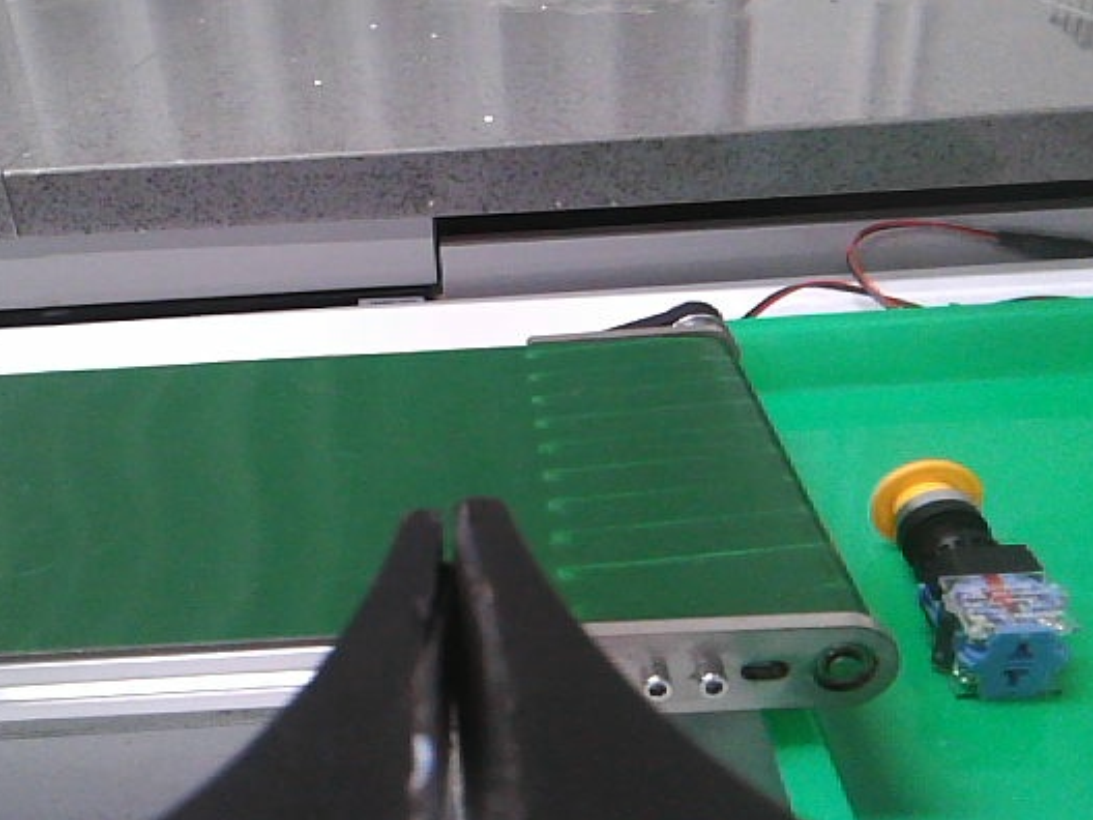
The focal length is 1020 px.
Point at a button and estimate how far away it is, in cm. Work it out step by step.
Pixel: (961, 574)
Edge pixels: (928, 460), (1029, 698)
Size in the image = √((1029 - 928)² + (698 - 460)²) = 259 px
Real size ≈ 8.2 cm
Distance from the camera = focal length × real size / size in the image = 1020 × 8.2 / 259 = 32.3 cm
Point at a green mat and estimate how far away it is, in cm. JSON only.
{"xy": [988, 394], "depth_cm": 46.1}
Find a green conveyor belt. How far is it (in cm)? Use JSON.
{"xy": [266, 477], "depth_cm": 32.9}
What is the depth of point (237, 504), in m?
0.318
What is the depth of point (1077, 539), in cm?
38.0
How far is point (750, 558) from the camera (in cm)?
28.0
